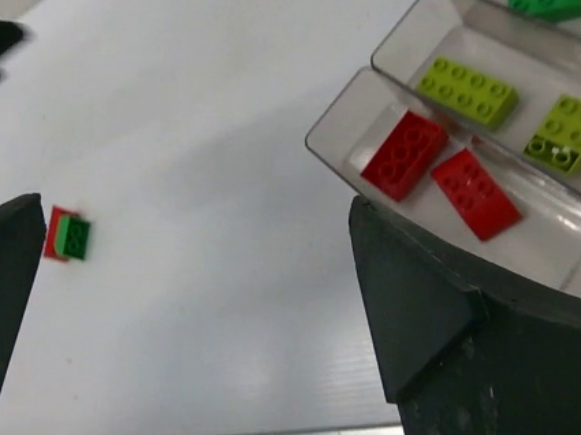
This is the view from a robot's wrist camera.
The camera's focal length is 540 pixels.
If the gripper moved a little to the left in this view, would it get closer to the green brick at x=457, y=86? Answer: No.
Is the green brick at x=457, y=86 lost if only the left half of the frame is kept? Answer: Yes.
